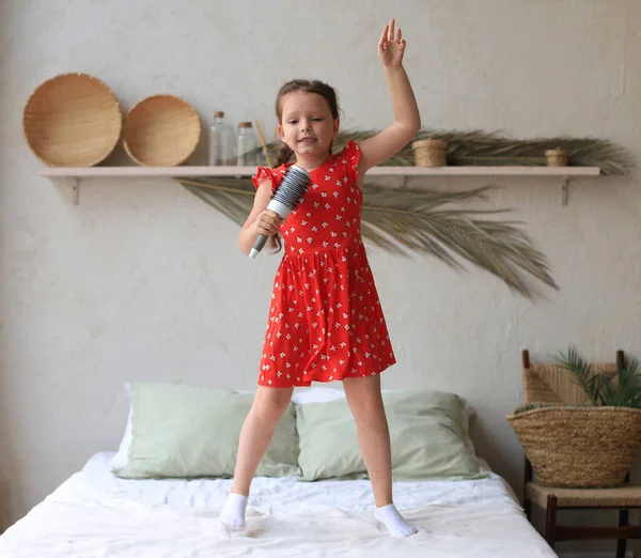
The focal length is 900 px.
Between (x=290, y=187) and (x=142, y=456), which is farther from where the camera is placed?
(x=142, y=456)

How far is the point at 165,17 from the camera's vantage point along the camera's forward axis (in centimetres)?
356

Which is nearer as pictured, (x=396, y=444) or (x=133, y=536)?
(x=133, y=536)

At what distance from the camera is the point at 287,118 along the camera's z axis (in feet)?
7.70

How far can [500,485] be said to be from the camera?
9.79 feet

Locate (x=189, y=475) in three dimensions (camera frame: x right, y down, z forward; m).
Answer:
(-0.45, 0.67, 3.09)

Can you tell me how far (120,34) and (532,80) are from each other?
163cm

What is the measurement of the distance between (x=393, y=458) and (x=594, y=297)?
1.09m

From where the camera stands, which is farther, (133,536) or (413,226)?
(413,226)

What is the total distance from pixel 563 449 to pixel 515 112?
130cm

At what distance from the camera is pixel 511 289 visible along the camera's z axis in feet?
11.6

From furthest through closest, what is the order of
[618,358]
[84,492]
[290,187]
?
1. [618,358]
2. [84,492]
3. [290,187]

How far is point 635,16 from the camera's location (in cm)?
352

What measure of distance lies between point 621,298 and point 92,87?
7.27 ft

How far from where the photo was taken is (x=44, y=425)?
3602 millimetres

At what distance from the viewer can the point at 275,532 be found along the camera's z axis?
7.87 feet

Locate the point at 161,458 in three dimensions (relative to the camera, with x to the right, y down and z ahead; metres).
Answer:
(-0.54, 0.61, 3.09)

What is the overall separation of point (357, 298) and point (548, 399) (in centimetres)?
139

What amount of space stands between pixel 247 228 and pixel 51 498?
1.09 metres

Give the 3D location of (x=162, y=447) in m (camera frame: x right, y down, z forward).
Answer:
(-0.54, 0.58, 3.12)

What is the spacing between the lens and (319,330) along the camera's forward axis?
2.39 metres

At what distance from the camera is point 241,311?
141 inches

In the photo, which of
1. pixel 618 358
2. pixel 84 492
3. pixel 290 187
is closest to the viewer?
pixel 290 187
